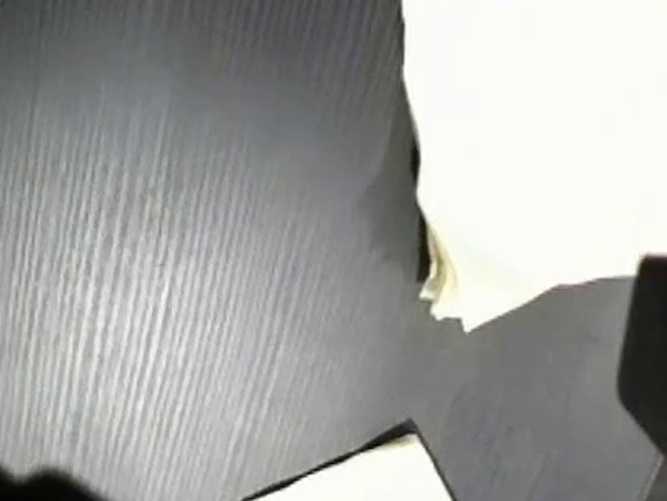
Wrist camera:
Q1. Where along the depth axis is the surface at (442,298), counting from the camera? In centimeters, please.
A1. About 51.9 centimeters.

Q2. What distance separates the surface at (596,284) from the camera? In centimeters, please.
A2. About 54.6 centimeters.

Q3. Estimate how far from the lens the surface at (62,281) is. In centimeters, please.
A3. About 47.8 centimeters.

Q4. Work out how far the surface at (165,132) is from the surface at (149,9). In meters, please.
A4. About 0.050 meters.

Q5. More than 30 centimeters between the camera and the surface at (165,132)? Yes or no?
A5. Yes.

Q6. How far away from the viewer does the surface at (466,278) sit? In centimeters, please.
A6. About 51.9 centimeters.

